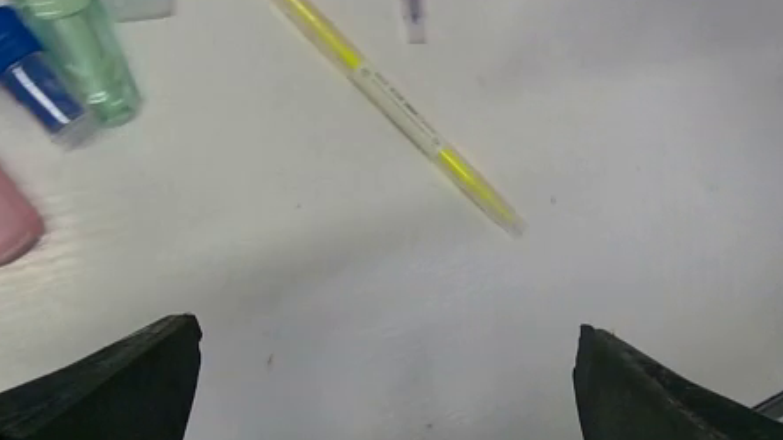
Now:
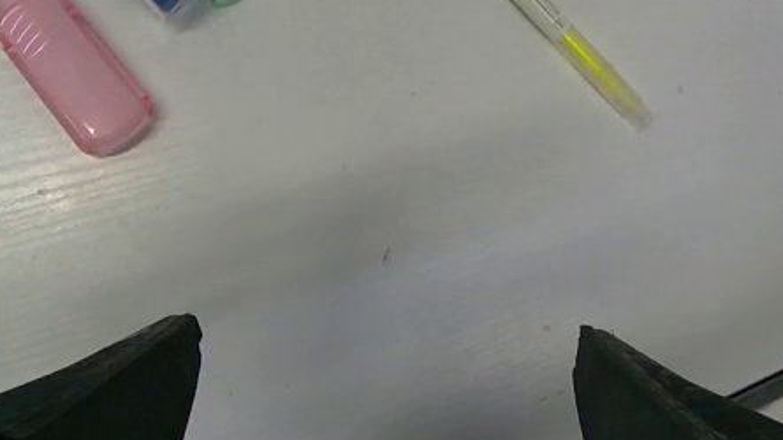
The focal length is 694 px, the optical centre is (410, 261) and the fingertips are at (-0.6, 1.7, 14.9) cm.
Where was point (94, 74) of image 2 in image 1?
out of view
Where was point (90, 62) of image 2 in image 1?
out of view
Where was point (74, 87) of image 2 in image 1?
out of view
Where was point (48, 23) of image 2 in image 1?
out of view
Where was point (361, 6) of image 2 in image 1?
[248, 126]
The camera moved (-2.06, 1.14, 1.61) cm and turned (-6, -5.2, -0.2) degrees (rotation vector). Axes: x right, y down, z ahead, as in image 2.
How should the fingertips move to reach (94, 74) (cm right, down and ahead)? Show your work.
Same point in image 1: out of view, so can't triangulate
Depth ≈ 21.0 cm
Right of the camera = (x − centre x) × depth / focal length = (94 − 410) × 21.0 / 694 = -9.6 cm
Down from the camera = (y − centre y) × depth / focal length = (74 − 261) × 21.0 / 694 = -5.7 cm
From the fingertips = (right, down, depth) − fingertips = (-9.6, -5.7, 21.0) − (-0.6, 1.7, 14.9) = (-9.0, -7.4, 6.1) cm
Between the fingers? no
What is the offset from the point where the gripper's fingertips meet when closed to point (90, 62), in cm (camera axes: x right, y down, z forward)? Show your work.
Same point in image 1: out of view, so can't triangulate
Depth ≈ 21.0 cm
Right of the camera = (x − centre x) × depth / focal length = (90 − 410) × 21.0 / 694 = -9.7 cm
Down from the camera = (y − centre y) × depth / focal length = (62 − 261) × 21.0 / 694 = -6.0 cm
From the fingertips = (right, down, depth) − fingertips = (-9.7, -6.0, 21.0) − (-0.6, 1.7, 14.9) = (-9.1, -7.7, 6.1) cm
Between the fingers? no
